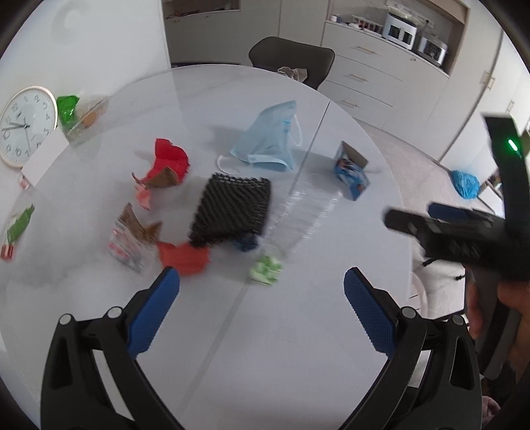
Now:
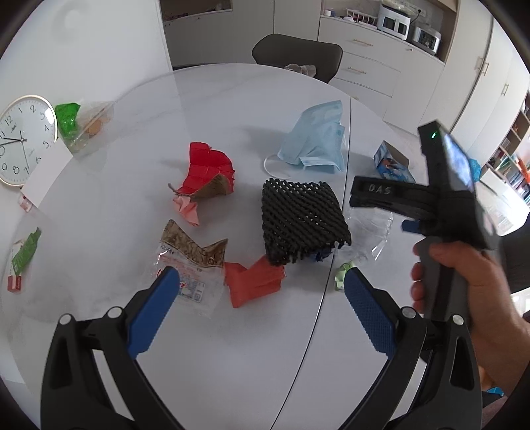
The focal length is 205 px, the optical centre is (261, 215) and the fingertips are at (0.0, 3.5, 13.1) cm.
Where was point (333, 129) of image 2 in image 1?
[282, 128]
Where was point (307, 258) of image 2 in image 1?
[225, 244]
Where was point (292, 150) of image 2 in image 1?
[247, 148]
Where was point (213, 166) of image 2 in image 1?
[173, 159]
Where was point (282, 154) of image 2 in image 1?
[236, 151]
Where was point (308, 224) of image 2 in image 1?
[228, 214]
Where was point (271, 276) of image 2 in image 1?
[192, 256]
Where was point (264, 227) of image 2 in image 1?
[195, 214]
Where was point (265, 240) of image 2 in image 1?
[190, 224]
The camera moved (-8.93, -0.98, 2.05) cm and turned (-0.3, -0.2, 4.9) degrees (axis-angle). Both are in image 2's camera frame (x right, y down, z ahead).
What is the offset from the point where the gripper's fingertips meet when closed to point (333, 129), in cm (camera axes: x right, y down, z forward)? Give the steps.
Same point in image 1: (282, 128)
Lens distortion: too large to triangulate
Depth ≈ 28.1 cm
Right of the camera ≈ 11.2 cm
Down from the camera ≈ -13.3 cm
Offset = (right, down, depth) - fingertips = (11.2, -13.3, 28.1) - (0.0, 3.5, 13.1) = (11.2, -16.8, 15.0) cm
Between the fingers? no
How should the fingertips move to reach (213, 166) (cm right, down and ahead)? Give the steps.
Same point in image 1: (173, 159)
Lens distortion: too large to triangulate
Depth ≈ 31.8 cm
Right of the camera ≈ -7.7 cm
Down from the camera ≈ -8.0 cm
Offset = (right, down, depth) - fingertips = (-7.7, -8.0, 31.8) - (0.0, 3.5, 13.1) = (-7.7, -11.5, 18.7) cm
Between the fingers? no
